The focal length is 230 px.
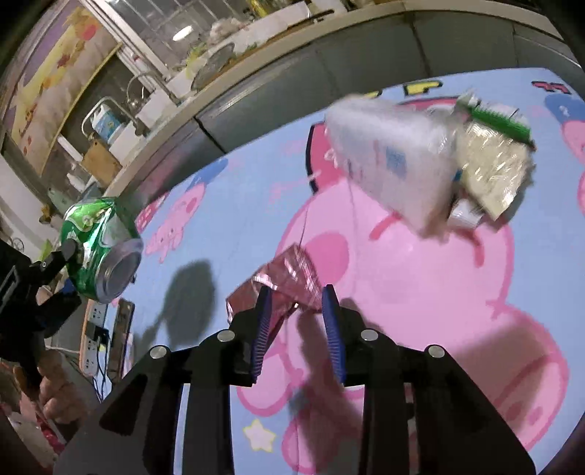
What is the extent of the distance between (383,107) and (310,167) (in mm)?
119

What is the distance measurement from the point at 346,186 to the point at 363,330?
0.435 ft

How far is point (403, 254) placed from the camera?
0.431 ft

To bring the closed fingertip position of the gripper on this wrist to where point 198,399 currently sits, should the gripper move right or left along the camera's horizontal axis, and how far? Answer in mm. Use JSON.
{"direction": "left", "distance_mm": 28}

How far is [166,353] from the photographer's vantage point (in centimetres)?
6.4

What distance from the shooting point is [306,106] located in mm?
570

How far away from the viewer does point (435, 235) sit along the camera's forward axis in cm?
12.4

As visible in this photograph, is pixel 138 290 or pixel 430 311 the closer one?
pixel 430 311

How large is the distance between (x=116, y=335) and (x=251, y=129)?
0.60 metres

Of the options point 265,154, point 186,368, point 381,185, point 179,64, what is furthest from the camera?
point 179,64

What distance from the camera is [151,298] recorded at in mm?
273

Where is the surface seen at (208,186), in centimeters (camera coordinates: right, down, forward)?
(-14.3, -8.9, 35.0)

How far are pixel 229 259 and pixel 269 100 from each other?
1.668ft

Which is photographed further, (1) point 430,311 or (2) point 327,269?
(2) point 327,269

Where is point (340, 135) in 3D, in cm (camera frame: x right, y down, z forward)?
(3.1, -7.0, 13.8)

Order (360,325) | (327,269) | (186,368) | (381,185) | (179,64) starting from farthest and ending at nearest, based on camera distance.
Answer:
(179,64) > (327,269) > (381,185) > (360,325) > (186,368)

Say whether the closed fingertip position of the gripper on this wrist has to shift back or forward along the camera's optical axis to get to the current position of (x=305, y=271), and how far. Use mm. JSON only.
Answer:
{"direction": "forward", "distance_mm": 28}

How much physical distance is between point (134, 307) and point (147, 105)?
1.03m

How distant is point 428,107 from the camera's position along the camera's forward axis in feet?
0.60

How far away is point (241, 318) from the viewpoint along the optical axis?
0.09 meters

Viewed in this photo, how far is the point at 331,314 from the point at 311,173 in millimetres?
160

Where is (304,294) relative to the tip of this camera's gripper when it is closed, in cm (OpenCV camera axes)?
(0.5, 0.0, 1.7)

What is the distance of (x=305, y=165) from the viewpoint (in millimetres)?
234

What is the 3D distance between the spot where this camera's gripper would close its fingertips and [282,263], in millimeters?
41

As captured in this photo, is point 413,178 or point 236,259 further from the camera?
point 236,259

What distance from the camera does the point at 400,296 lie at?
0.12 metres

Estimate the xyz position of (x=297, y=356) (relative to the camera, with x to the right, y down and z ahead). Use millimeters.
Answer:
(1, 76, 134)
